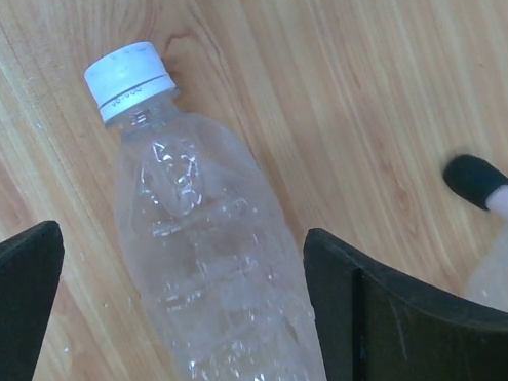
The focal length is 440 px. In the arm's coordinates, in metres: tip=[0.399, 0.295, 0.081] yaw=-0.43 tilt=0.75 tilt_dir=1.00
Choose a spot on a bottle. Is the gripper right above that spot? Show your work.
Bottle: at (210, 252)
Going straight down, the gripper lands at: (179, 228)
Offset right in the image ≈ 0.010 m
Offset up in the image ≈ -0.008 m
Image right, in the arm's axes = (cos(yaw), sin(yaw)) = (cos(-0.43), sin(-0.43)) = (0.909, -0.417)
Image up, in the arm's axes = (-sin(yaw), cos(yaw)) = (0.417, 0.909)
Move = offset right · image right + offset up · image up = 0.010 · (0.909, -0.417) + (-0.008) · (0.417, 0.909) = (0.006, -0.011) m
Goal = tip + move = (0.399, 0.295) + (0.006, -0.011) = (0.405, 0.284) m
Distance to move = √(0.006² + (-0.011)²) = 0.013 m
Lined up (within 0.02 m)? 0.013 < 0.02, so yes
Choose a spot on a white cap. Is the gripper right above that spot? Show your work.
White cap: at (125, 77)
Going straight down, the gripper lands at: (179, 228)
Offset right in the image ≈ -0.018 m
Offset up in the image ≈ 0.054 m
Image right, in the arm's axes = (cos(yaw), sin(yaw)) = (cos(-0.43), sin(-0.43)) = (0.909, -0.417)
Image up, in the arm's axes = (-sin(yaw), cos(yaw)) = (0.417, 0.909)
Move = offset right · image right + offset up · image up = -0.018 · (0.909, -0.417) + 0.054 · (0.417, 0.909) = (0.006, 0.057) m
Goal = tip + move = (0.399, 0.295) + (0.006, 0.057) = (0.405, 0.352) m
Distance to move = √(0.006² + 0.057²) = 0.057 m
Lined up (within 0.02 m)? 0.057 ≥ 0.02, so no
